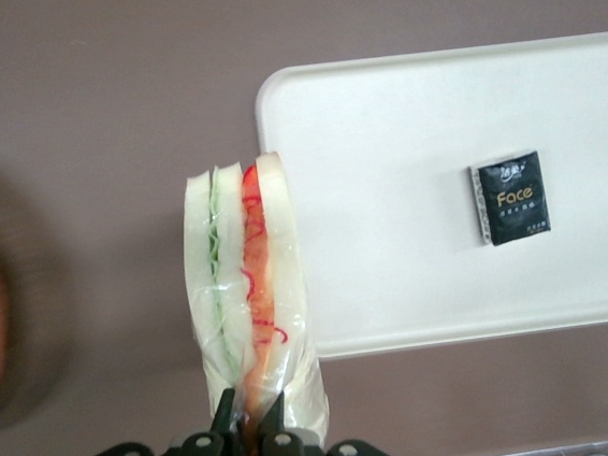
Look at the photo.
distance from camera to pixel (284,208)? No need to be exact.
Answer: 16 cm
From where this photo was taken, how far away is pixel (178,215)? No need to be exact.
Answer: 39 cm
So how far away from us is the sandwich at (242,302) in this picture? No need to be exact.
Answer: 15 cm
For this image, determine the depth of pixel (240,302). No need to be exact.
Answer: 15 cm
